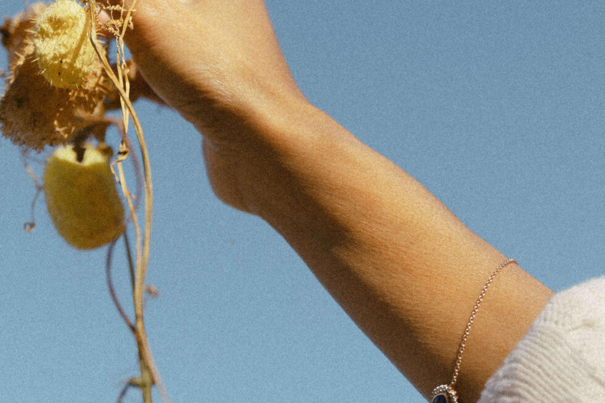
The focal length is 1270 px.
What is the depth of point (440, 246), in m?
0.482
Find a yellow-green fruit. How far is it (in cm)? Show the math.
Pixel: (83, 195)
Endpoints: (69, 147), (97, 246)
Size in pixels = √((97 - 69)² + (246 - 147)²) = 103 px
True size ≈ 4.7 cm
Distance from the camera = focal length · true size / size in pixels = 1270 · 4.7 / 103 = 58.0 cm
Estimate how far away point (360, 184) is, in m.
0.501
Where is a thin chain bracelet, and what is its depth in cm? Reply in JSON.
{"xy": [448, 390], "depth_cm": 46.1}
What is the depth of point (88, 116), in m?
0.606
